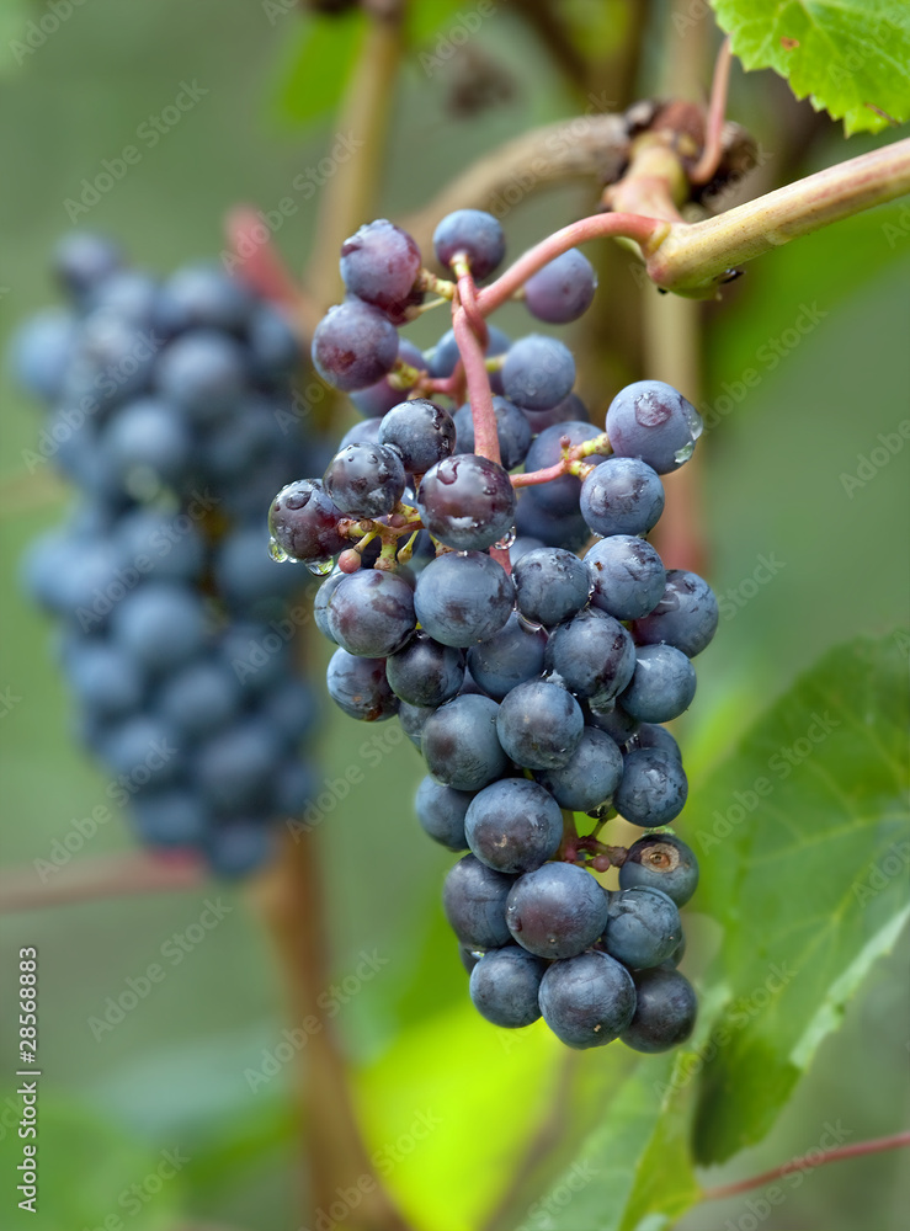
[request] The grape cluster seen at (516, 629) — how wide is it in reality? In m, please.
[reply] 0.06 metres or so.
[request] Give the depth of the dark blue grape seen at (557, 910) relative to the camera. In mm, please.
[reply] 250 millimetres from the camera.
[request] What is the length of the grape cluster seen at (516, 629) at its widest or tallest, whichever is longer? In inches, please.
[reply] Roughly 5 inches at its longest.
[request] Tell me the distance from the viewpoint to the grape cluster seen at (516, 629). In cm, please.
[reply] That's 26 centimetres.
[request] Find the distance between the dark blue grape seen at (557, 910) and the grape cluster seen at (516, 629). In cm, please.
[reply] Straight line: 4 centimetres.
